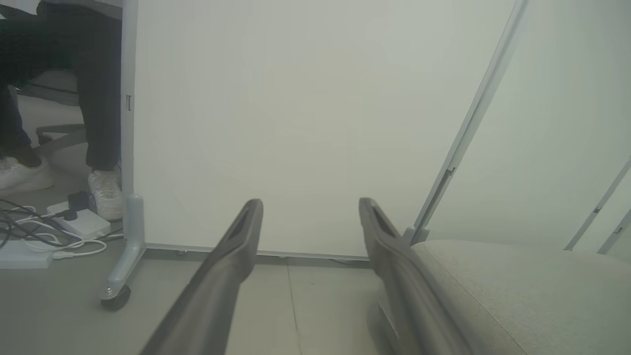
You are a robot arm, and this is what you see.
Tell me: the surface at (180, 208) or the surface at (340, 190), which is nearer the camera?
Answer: The surface at (180, 208)
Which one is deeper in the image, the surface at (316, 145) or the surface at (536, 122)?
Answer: The surface at (536, 122)
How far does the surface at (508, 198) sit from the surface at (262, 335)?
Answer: Around 1136 mm
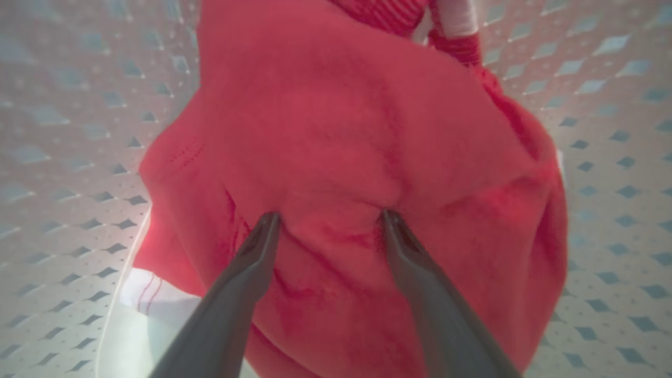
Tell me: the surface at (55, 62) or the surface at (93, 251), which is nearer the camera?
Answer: The surface at (55, 62)
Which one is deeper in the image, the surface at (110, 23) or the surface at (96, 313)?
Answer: The surface at (96, 313)
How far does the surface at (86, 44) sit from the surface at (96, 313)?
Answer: Around 147 mm
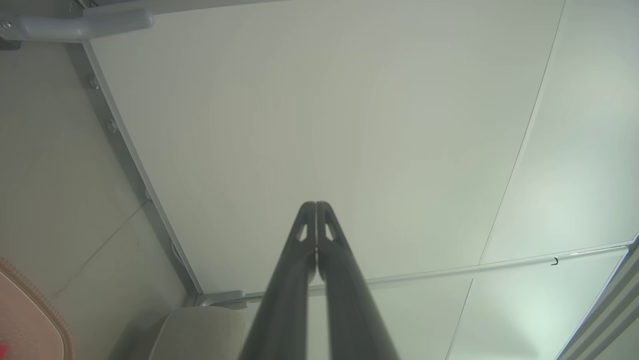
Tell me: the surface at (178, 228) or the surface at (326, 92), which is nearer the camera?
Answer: The surface at (326, 92)
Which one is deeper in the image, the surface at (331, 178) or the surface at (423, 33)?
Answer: The surface at (331, 178)
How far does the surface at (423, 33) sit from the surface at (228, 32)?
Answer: Around 473 mm
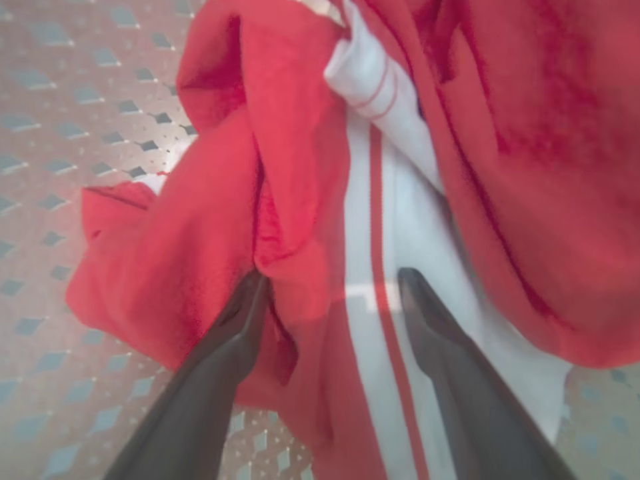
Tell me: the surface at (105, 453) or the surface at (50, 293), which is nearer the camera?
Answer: The surface at (105, 453)
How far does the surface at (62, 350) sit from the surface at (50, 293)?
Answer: Around 25 mm
